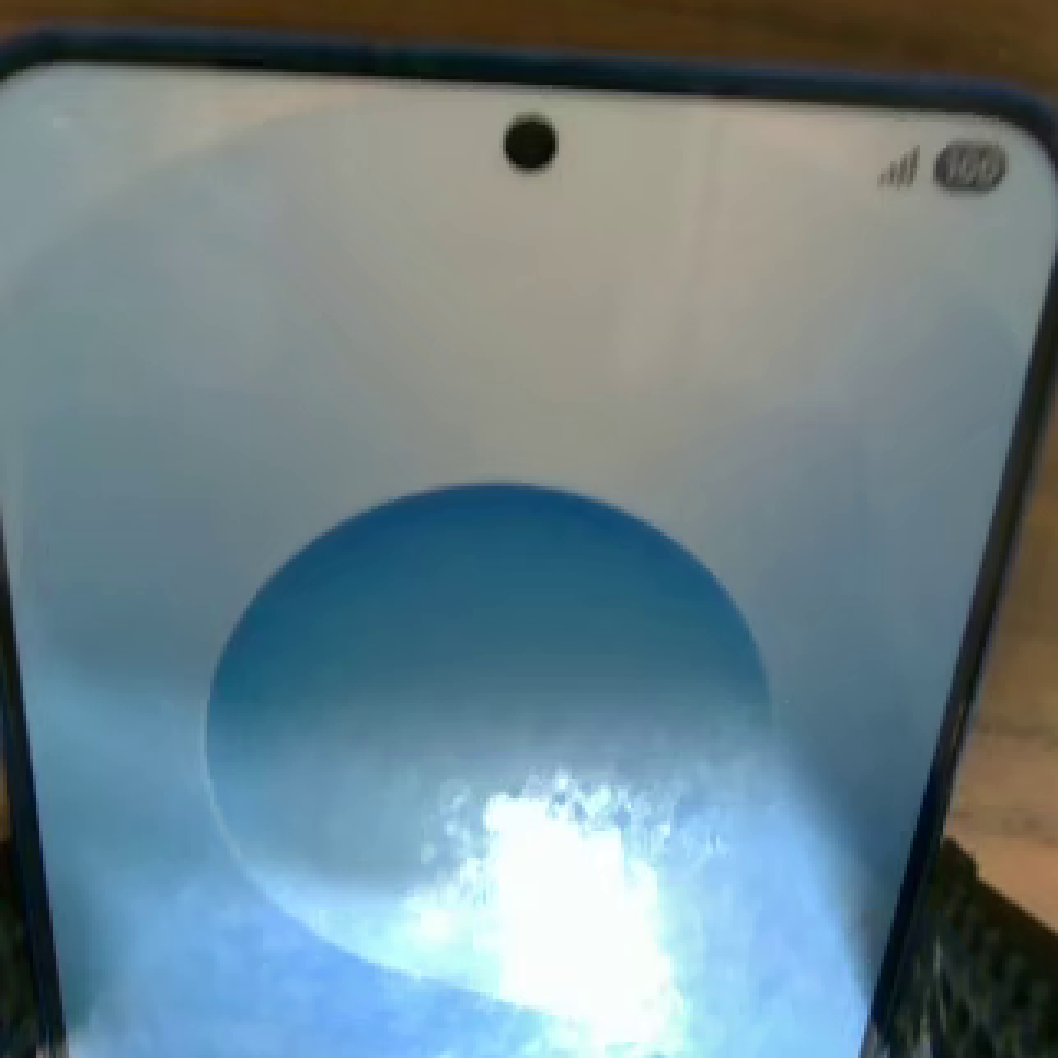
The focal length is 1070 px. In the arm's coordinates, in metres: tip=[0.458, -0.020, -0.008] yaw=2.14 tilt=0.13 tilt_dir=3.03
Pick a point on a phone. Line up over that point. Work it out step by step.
Phone: pixel (507, 363)
Going straight down, the gripper lands at: (471, 933)
Error right in the image ≈ 0.002 m
Error up in the image ≈ 0.052 m
Image right, in the arm's axes = (cos(yaw), sin(yaw)) = (cos(2.14), sin(2.14)) = (-0.539, 0.842)
Image up, in the arm's axes = (-sin(yaw), cos(yaw)) = (-0.842, -0.539)
Move = error right × image right + error up × image up = 0.002 × (-0.539, 0.842) + 0.052 × (-0.842, -0.539) = (-0.045, -0.026) m
New position = tip + move = (0.458, -0.020) + (-0.045, -0.026) = (0.413, -0.046) m
Length of the move = √((-0.045)² + (-0.026)²) = 0.052 m
Lined up before moving (within 0.02 m)? 0.052 ≥ 0.02, so no
